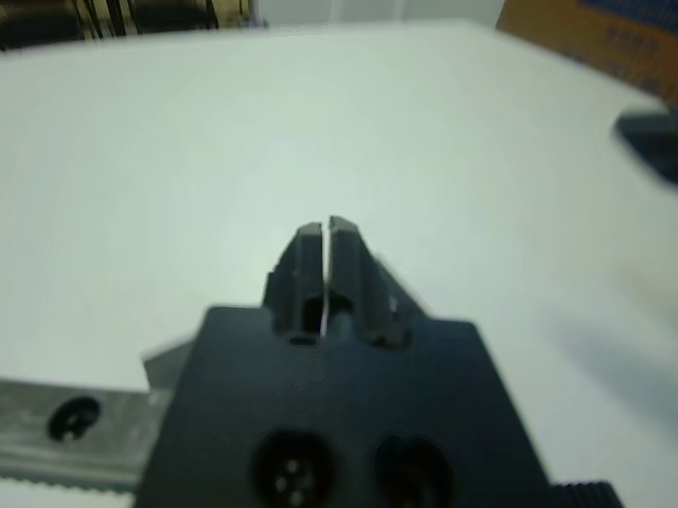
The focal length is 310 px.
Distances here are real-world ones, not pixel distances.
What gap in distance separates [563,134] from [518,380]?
326 mm

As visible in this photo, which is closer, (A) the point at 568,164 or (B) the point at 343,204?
(B) the point at 343,204

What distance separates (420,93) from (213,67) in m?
0.263

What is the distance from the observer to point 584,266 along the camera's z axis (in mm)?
210

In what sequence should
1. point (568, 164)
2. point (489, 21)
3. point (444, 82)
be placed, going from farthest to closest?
point (489, 21)
point (444, 82)
point (568, 164)

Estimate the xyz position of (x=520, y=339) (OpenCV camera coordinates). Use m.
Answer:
(0.107, 0.045, 0.166)

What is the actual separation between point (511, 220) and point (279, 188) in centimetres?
17.7

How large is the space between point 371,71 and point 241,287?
38.9 cm

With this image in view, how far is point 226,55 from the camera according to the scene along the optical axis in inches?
16.67

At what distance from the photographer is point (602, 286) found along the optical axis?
0.650 feet

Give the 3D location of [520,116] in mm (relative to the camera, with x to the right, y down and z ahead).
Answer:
(236, -164, 367)

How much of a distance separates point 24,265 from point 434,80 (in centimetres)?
47.7

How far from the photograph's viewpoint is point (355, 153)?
28.2cm

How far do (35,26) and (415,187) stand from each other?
2.128 meters

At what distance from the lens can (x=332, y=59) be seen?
1.468ft

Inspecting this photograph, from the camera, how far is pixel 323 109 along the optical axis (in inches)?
13.38

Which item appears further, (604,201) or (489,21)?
(489,21)

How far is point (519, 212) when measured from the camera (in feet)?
0.797

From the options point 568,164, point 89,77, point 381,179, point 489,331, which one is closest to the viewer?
point 489,331

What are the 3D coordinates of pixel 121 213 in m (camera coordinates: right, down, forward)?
(-0.131, -0.028, 0.206)

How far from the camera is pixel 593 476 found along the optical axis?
125mm

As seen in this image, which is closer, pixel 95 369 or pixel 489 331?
pixel 95 369

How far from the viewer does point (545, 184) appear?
0.273 m
